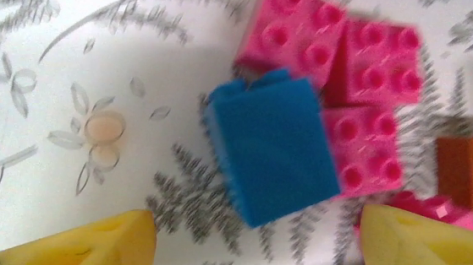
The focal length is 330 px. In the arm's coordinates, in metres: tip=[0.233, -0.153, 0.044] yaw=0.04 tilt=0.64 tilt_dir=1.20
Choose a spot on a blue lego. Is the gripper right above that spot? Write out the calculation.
Blue lego: at (264, 124)
Spot straight below the gripper: (256, 222)
Gap right in the picture ≈ 0.002 m
Gap up in the picture ≈ 0.029 m
Picture right, in the arm's axes = (cos(yaw), sin(yaw)) = (cos(0.04), sin(0.04)) = (0.999, 0.040)
Picture up, in the arm's axes = (-sin(yaw), cos(yaw)) = (-0.040, 0.999)
Move = gap right × picture right + gap up × picture up = 0.002 × (0.999, 0.040) + 0.029 × (-0.040, 0.999) = (0.001, 0.029) m
New position = tip + move = (0.233, -0.153) + (0.001, 0.029) = (0.234, -0.124) m
Distance to move = √(0.001² + 0.029²) = 0.029 m
Lined up (within 0.02 m)? 0.029 ≥ 0.02, so no
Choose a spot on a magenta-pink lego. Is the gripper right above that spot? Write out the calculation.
Magenta-pink lego: at (294, 29)
Spot straight below the gripper: (256, 222)
Gap right in the picture ≈ 0.017 m
Gap up in the picture ≈ 0.062 m
Picture right, in the arm's axes = (cos(yaw), sin(yaw)) = (cos(0.04), sin(0.04)) = (0.999, 0.040)
Picture up, in the arm's axes = (-sin(yaw), cos(yaw)) = (-0.040, 0.999)
Move = gap right × picture right + gap up × picture up = 0.017 × (0.999, 0.040) + 0.062 × (-0.040, 0.999) = (0.015, 0.063) m
New position = tip + move = (0.233, -0.153) + (0.015, 0.063) = (0.248, -0.090) m
Distance to move = √(0.015² + 0.063²) = 0.065 m
Lined up (within 0.02 m)? 0.065 ≥ 0.02, so no
